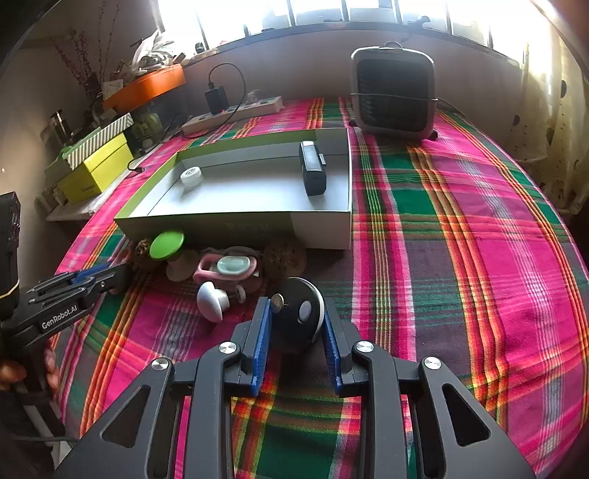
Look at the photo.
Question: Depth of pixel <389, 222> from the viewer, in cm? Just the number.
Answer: 17.1

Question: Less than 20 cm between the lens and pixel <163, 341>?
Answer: yes

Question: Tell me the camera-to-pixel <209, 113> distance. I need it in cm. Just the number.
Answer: 49.9

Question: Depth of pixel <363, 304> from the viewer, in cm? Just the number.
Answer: 13.1

